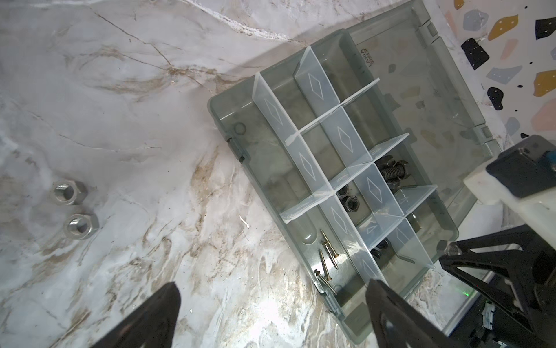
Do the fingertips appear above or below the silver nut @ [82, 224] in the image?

Below

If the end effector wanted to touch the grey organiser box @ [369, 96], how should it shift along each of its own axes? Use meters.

Right 0.133 meters, up 0.068 meters, forward 0.223 meters

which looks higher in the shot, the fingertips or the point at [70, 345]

The fingertips

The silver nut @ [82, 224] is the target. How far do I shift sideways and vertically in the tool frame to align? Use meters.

Left 0.203 meters, down 0.041 meters

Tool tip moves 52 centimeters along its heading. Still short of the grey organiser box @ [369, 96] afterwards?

No

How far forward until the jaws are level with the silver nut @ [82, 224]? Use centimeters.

About 10.9 centimeters

